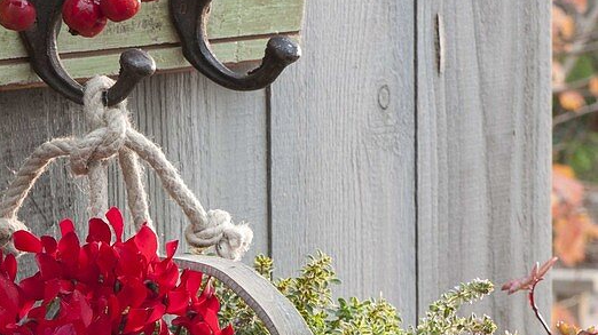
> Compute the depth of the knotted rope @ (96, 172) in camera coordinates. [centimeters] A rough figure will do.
Along the camera's viewing axis, the knotted rope @ (96, 172) is 120 cm out.
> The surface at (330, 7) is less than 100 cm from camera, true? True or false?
false
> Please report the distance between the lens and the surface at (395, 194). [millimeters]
The estimated depth of the surface at (395, 194) from the camera is 1561 mm.
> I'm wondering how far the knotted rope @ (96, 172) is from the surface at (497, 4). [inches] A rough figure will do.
The knotted rope @ (96, 172) lies at a distance from the surface at (497, 4) of about 22 in.
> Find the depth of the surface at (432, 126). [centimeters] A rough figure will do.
Looking through the camera, the surface at (432, 126) is about 159 cm away.
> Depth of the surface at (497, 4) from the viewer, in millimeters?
From the lens, the surface at (497, 4) is about 1637 mm away.
